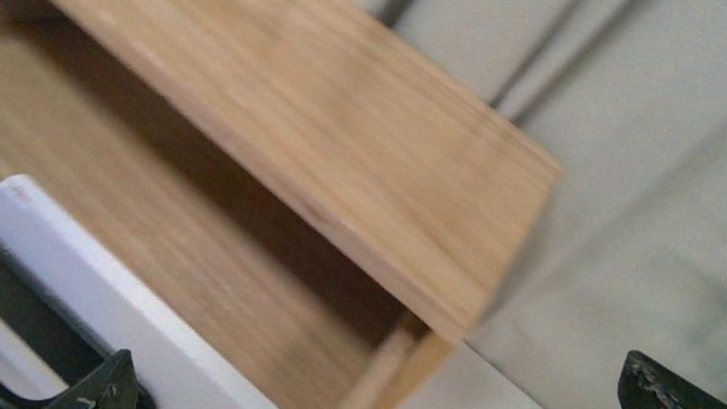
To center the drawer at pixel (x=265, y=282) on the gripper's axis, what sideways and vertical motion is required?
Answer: left: 0.039 m, down: 0.116 m
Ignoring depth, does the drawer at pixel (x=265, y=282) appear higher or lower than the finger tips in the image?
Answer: higher
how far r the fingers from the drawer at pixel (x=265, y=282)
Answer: 0.228 m
